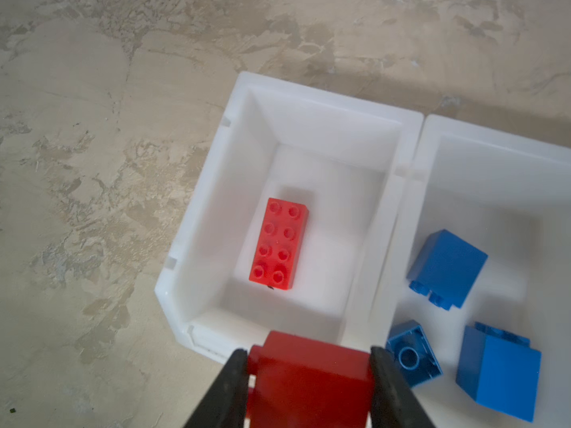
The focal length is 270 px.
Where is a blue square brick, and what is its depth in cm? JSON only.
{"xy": [497, 373], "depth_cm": 16.4}
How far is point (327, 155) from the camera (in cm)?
23.2
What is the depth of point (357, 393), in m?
0.082
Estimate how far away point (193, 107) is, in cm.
27.4
